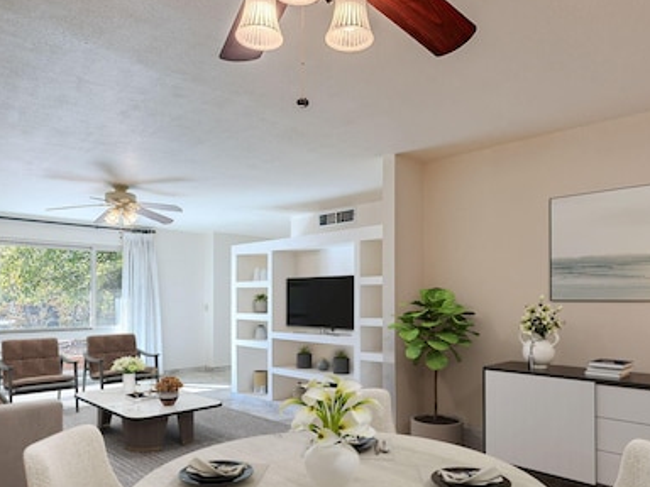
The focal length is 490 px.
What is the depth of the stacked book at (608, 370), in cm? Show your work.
Edges: (585, 368), (632, 370)
Physical size ≈ 28.4 cm
Size in pixels = √((632 − 585)² + (370 − 368)²) = 47 px
Distance from the camera = focal length × physical size ÷ size in pixels = 490 × 28.4 ÷ 47 = 296.1 cm
